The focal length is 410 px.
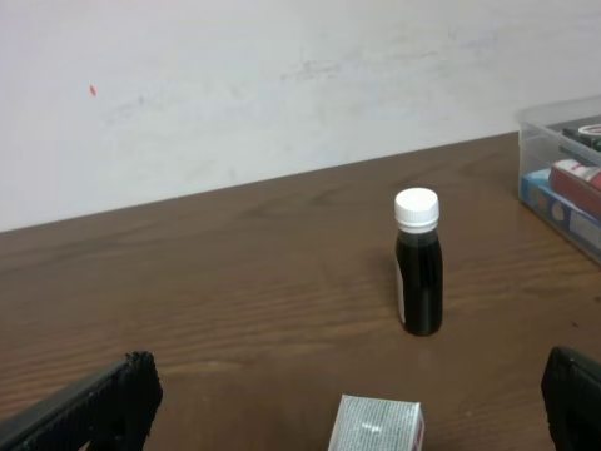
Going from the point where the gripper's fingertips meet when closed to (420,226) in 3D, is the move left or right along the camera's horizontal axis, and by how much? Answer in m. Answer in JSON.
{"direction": "right", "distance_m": 0.072}

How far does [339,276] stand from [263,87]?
30.3 centimetres

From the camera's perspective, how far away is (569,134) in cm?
38.7

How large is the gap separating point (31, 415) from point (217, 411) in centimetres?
24.5

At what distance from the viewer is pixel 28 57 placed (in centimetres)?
53.4

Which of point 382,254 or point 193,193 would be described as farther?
point 193,193

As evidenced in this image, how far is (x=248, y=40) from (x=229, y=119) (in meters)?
0.107

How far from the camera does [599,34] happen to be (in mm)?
554

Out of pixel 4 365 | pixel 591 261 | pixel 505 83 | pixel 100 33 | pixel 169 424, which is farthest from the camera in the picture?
pixel 505 83

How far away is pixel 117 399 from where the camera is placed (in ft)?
0.287

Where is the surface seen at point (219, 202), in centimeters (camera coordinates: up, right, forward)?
(3.3, -11.2, 58.8)

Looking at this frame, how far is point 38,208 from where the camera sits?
0.628 m

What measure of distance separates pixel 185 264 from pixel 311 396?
236mm

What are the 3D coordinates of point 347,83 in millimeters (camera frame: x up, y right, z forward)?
(198, 66, 564)

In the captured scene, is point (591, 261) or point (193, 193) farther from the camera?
point (193, 193)

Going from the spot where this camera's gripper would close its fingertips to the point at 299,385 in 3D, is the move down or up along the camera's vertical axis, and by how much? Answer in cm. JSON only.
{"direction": "down", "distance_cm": 8.3}

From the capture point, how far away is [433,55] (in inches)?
21.79

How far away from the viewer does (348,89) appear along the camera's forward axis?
568 millimetres

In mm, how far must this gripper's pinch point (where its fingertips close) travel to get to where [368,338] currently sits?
239

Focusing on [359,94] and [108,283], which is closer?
[108,283]

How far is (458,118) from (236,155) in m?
0.341

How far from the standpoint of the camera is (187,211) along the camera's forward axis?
1.914 ft

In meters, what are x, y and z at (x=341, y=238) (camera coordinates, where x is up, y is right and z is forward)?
(-0.015, 0.046, 0.452)

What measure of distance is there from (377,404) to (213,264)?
26.5 centimetres

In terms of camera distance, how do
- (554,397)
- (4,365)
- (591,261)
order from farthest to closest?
(4,365), (591,261), (554,397)

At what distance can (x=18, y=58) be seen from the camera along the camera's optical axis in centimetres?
53.4

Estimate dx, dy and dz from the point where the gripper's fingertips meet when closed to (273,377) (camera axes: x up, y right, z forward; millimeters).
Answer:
(-81, -28, 214)
